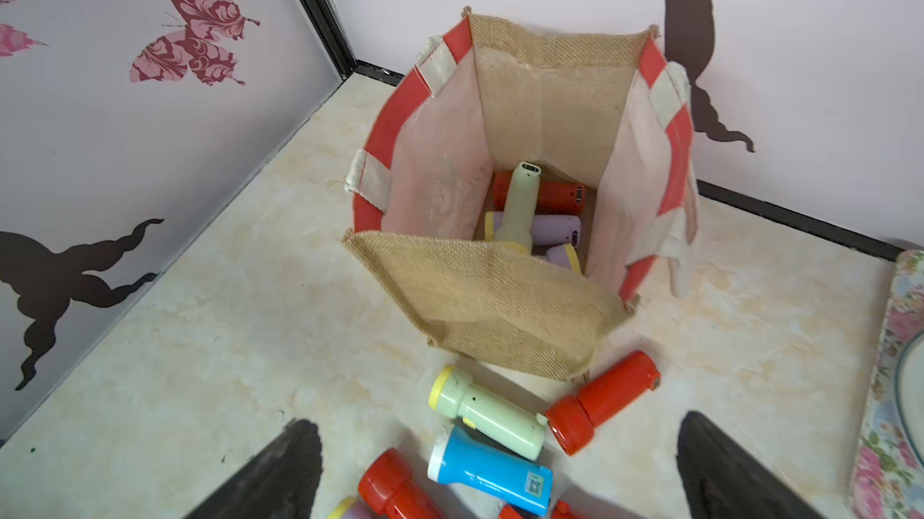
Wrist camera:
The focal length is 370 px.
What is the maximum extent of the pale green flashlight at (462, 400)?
0.120m.
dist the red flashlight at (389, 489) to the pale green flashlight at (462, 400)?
0.097m.
